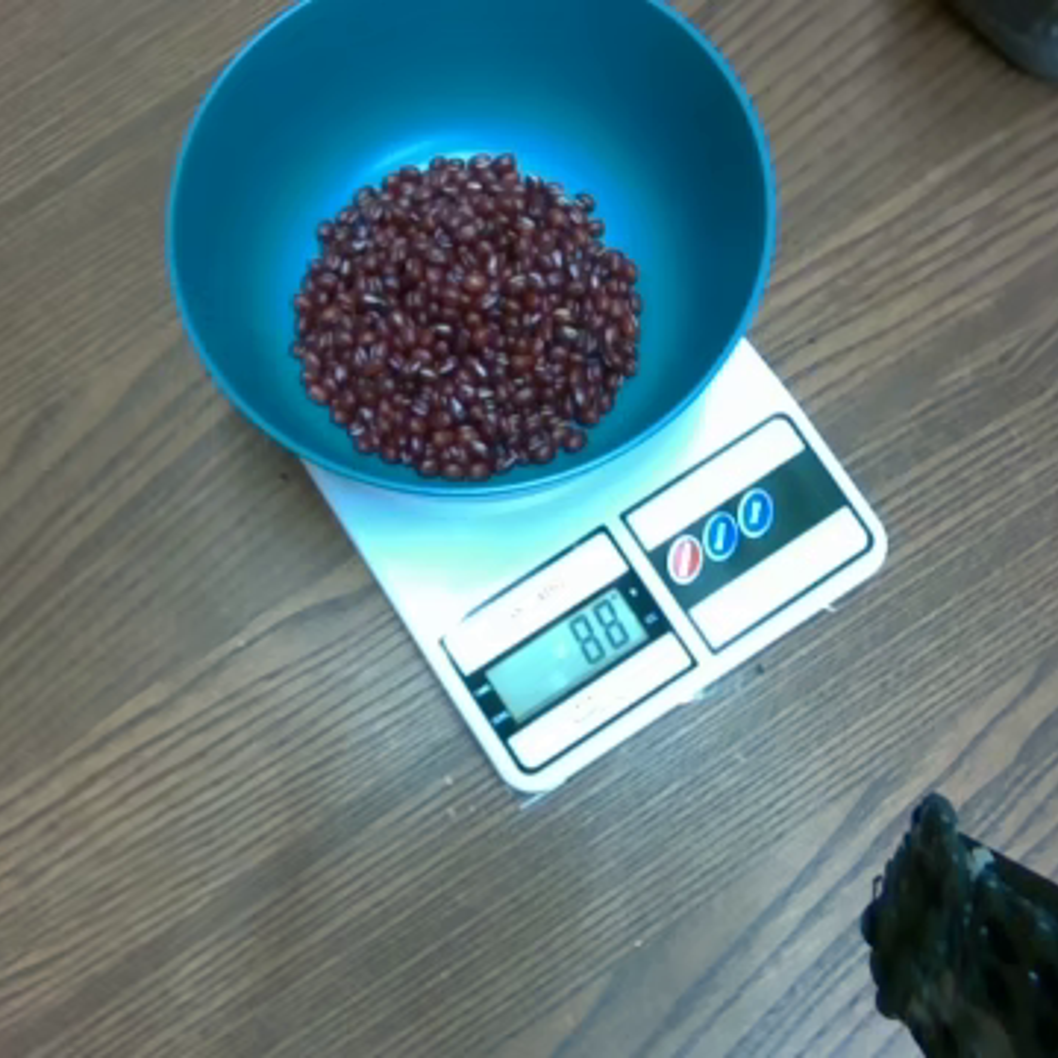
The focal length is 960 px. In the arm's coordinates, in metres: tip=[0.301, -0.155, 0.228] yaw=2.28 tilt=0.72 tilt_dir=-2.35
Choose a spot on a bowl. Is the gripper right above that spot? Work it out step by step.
Bowl: pixel (371, 86)
Going straight down, the gripper lands at: (490, 814)
Gap right in the image ~ -0.036 m
Gap up in the image ~ 0.230 m
Image right, in the arm's axes = (cos(yaw), sin(yaw)) = (cos(2.28), sin(2.28)) = (-0.651, 0.759)
Image up, in the arm's axes = (-sin(yaw), cos(yaw)) = (-0.759, -0.651)
Move = gap right * image right + gap up * image up = -0.036 * (-0.651, 0.759) + 0.230 * (-0.759, -0.651) = (-0.151, -0.177) m
Target = tip + move = (0.301, -0.155) + (-0.151, -0.177) = (0.150, -0.332) m
Length of the move = sqrt((-0.151)**2 + (-0.177)**2) = 0.233 m
Lined up (within 0.02 m)? 0.233 >= 0.02, so no
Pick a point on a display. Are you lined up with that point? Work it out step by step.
Display: pixel (595, 633)
Going straight down, the gripper lands at: (490, 814)
Gap right in the image ~ 0.035 m
Gap up in the image ~ 0.059 m
Image right, in the arm's axes = (cos(yaw), sin(yaw)) = (cos(2.28), sin(2.28)) = (-0.651, 0.759)
Image up, in the arm's axes = (-sin(yaw), cos(yaw)) = (-0.759, -0.651)
Move = gap right * image right + gap up * image up = 0.035 * (-0.651, 0.759) + 0.059 * (-0.759, -0.651) = (-0.068, -0.012) m
Target = tip + move = (0.301, -0.155) + (-0.068, -0.012) = (0.233, -0.167) m
Length of the move = sqrt((-0.068)**2 + (-0.012)**2) = 0.069 m
Lined up (within 0.02 m)? 0.069 >= 0.02, so no
